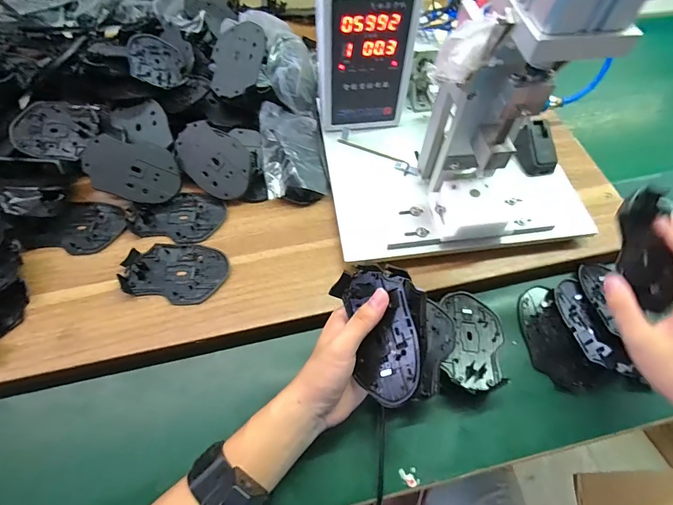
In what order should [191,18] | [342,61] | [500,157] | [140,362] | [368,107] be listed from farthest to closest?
[191,18] > [368,107] > [342,61] > [140,362] > [500,157]

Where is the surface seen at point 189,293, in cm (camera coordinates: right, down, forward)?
(-16.4, 4.6, 42.4)

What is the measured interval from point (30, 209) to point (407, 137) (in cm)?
46.9

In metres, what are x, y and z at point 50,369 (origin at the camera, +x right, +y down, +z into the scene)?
(-0.286, 0.117, 0.380)

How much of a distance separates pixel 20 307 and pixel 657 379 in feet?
2.009

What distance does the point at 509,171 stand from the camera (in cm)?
48.6

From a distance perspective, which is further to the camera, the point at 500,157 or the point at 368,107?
the point at 368,107

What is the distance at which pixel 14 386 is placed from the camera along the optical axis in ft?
1.239

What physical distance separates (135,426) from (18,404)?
0.115 metres

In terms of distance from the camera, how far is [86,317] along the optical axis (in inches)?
16.14

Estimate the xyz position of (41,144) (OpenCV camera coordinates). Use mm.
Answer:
(-383, -140, 493)

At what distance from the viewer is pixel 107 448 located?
390 mm

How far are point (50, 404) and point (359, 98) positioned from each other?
49.1cm

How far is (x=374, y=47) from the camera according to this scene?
437mm

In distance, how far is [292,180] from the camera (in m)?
0.461

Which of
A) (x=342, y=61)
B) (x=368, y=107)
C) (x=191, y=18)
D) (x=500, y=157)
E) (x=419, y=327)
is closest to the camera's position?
(x=419, y=327)

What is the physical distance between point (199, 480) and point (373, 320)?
0.193 meters

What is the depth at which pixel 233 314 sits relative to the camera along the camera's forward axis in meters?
0.415

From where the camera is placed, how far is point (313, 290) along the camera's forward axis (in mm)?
437

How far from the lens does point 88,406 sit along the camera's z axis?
0.395 meters

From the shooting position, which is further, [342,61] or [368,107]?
[368,107]

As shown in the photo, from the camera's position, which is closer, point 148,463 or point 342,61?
point 148,463

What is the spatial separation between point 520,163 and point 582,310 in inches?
7.68
